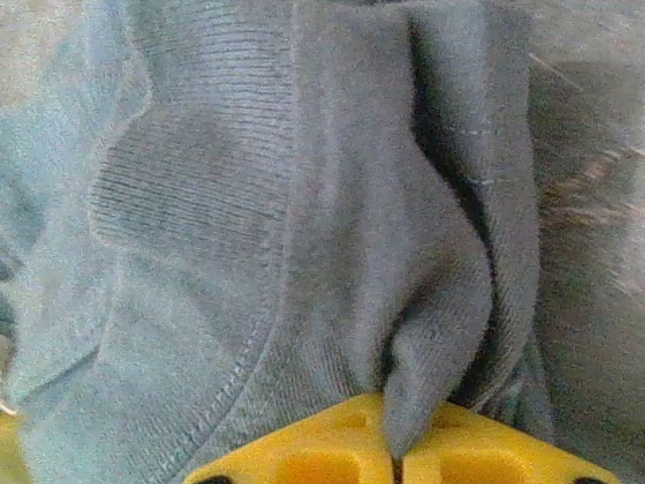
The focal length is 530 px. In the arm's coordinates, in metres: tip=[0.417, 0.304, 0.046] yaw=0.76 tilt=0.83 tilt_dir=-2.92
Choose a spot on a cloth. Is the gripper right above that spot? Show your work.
Cloth: at (255, 212)
Spot straight below the gripper: (476, 386)
Offset right in the image ~ -0.013 m
Offset up in the image ~ 0.037 m
Image right, in the arm's axes = (cos(yaw), sin(yaw)) = (cos(0.76), sin(0.76)) = (0.725, 0.689)
Image up, in the arm's axes = (-sin(yaw), cos(yaw)) = (-0.689, 0.725)
Move = offset right * image right + offset up * image up = -0.013 * (0.725, 0.689) + 0.037 * (-0.689, 0.725) = (-0.035, 0.018) m
New position = tip + move = (0.417, 0.304) + (-0.035, 0.018) = (0.382, 0.322) m
Distance to move = sqrt((-0.035)**2 + 0.018**2) = 0.039 m
Lined up (within 0.02 m)? 0.039 >= 0.02, so no
